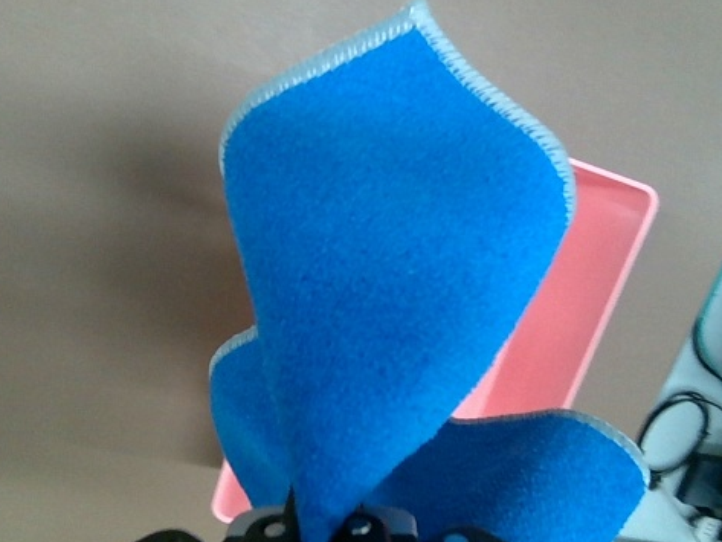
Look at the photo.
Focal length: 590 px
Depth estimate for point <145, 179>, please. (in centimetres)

44.6 centimeters or so.

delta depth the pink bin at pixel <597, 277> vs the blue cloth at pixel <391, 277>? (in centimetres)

My estimate is 31.9 centimeters.

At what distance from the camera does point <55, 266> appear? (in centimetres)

Roughly 45.3 centimeters from the viewpoint.

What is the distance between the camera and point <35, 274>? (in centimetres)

That's 45.2 centimeters.

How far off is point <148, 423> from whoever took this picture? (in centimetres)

50.7 centimeters from the camera.

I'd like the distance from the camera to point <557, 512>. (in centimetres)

16.4 centimeters or so.

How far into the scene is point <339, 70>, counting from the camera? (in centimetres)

Looks like 15.4 centimeters.

